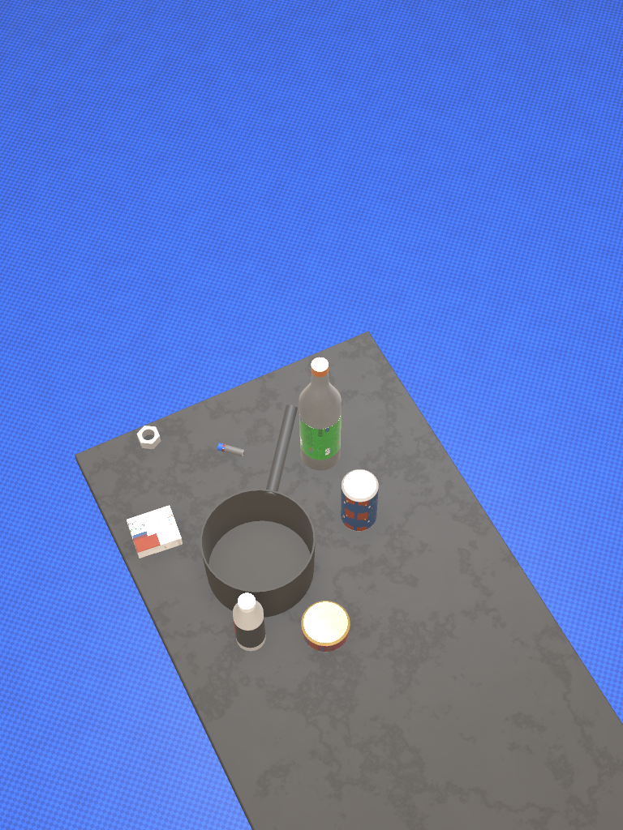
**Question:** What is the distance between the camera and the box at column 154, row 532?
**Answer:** Approximately 2.47 m.

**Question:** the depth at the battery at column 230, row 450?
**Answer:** Approximately 2.58 m.

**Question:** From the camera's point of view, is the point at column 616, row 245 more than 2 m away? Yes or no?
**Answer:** Yes.

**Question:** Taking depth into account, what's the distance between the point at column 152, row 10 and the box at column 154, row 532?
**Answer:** Approximately 2.35 m.

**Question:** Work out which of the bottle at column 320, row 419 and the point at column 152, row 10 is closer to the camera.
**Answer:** The bottle at column 320, row 419.

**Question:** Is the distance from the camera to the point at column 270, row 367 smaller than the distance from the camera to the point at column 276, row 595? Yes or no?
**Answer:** No.

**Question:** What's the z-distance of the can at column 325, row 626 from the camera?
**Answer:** Approximately 2.36 m.

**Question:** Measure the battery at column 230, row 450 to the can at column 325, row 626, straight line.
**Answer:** Approximately 0.41 m.

